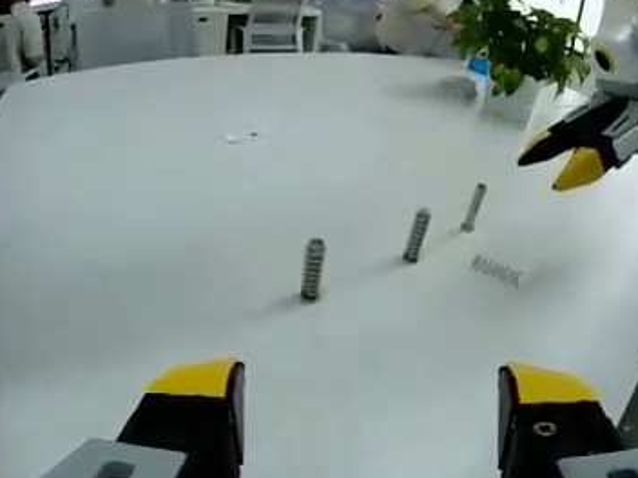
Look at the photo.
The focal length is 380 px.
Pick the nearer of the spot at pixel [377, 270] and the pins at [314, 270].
The pins at [314, 270] is nearer the lens.
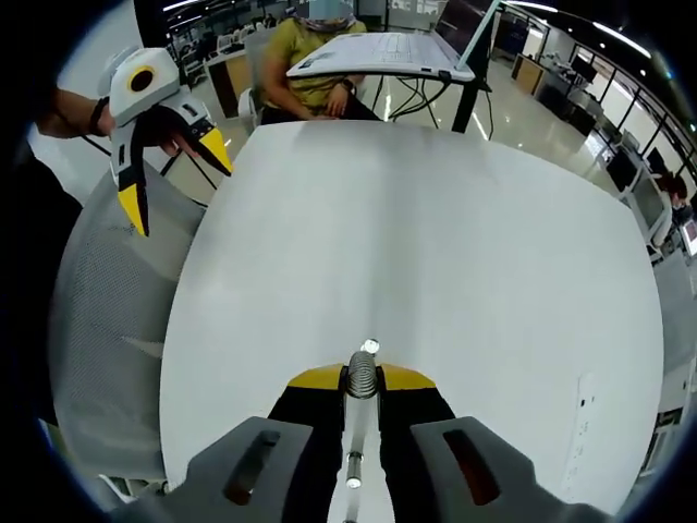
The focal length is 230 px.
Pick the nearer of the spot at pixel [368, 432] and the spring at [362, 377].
The spring at [362, 377] is nearer the lens.
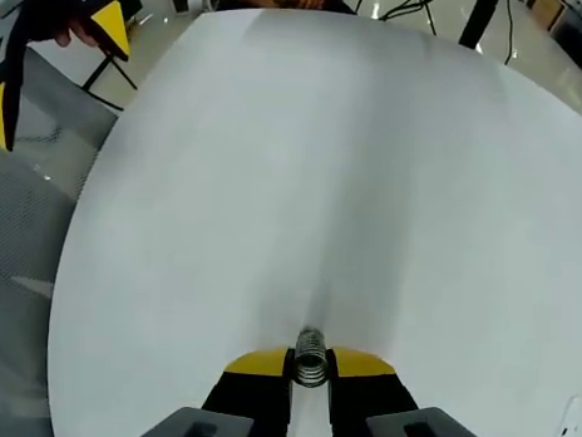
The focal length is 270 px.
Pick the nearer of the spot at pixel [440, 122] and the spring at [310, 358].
The spring at [310, 358] is nearer the lens.
